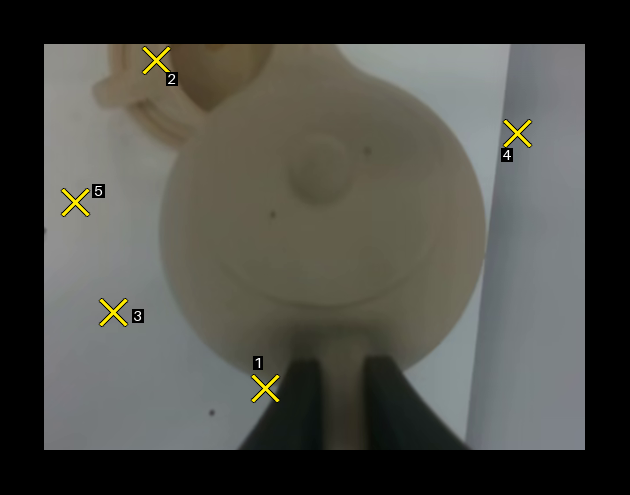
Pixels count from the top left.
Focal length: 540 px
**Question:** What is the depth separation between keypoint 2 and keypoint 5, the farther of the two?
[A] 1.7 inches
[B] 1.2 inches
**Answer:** B

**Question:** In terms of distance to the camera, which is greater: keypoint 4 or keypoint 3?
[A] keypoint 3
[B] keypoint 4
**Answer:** B

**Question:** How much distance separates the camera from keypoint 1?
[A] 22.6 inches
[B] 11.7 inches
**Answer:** B

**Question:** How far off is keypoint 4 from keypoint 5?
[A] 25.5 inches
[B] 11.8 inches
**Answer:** B

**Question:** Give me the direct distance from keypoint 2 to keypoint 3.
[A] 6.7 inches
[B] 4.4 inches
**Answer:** B

